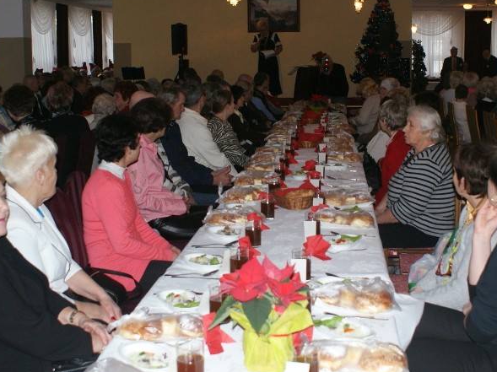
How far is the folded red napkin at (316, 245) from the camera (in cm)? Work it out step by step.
Endpoints: (303, 246), (330, 246)
Actual size ≈ 10.6 cm
Apparent size = 330 - 303 = 27 px
Focal length ≈ 710 px
Depth = focal length * actual size / apparent size = 710 * 10.6 / 27 = 278.7 cm
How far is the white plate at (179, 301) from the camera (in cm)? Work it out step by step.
Endpoints: (157, 296), (201, 299)
Actual size ≈ 14.1 cm
Apparent size = sqrt((201 - 157)^2 + (299 - 296)^2) = 44 px
Depth = focal length * actual size / apparent size = 710 * 14.1 / 44 = 227.5 cm
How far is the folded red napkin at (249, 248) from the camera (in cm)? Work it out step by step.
Endpoints: (239, 238), (255, 257)
Actual size ≈ 8.8 cm
Apparent size = sqrt((255 - 239)^2 + (257 - 238)^2) = 25 px
Depth = focal length * actual size / apparent size = 710 * 8.8 / 25 = 249.9 cm
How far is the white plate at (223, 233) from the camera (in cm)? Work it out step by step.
Endpoints: (208, 234), (244, 233)
Actual size ≈ 16.3 cm
Apparent size = sqrt((244 - 208)^2 + (234 - 233)^2) = 36 px
Depth = focal length * actual size / apparent size = 710 * 16.3 / 36 = 321.5 cm
